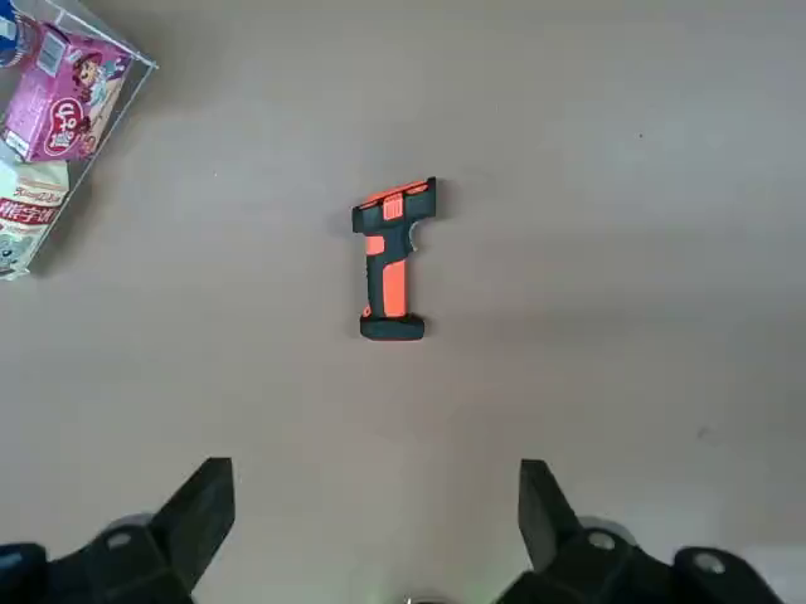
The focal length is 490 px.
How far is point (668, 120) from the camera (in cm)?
56.2
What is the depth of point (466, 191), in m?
0.589
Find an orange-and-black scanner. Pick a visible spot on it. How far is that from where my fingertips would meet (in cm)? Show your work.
Where the fingertips would meet: at (379, 467), depth ≈ 15.6 cm
Orange-and-black scanner: at (387, 217), depth ≈ 57.9 cm
Ahead = object depth − fingertip depth = 57.9 − 15.6 = 42.3 cm
Right of the fingertips ≈ -1.3 cm
Down from the fingertips ≈ -16.0 cm
Distance = √(ahead² + right² + down²) = √(42.3² + (-1.3)² + (-16.0)²) = 45.2 cm
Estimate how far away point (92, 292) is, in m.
0.628
